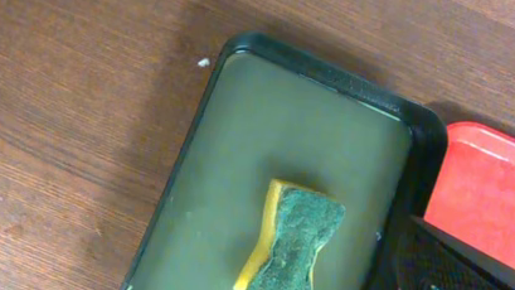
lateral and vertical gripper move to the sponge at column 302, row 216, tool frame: 0.047 m to the right, 0.053 m down
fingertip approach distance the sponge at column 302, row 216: 0.067 m
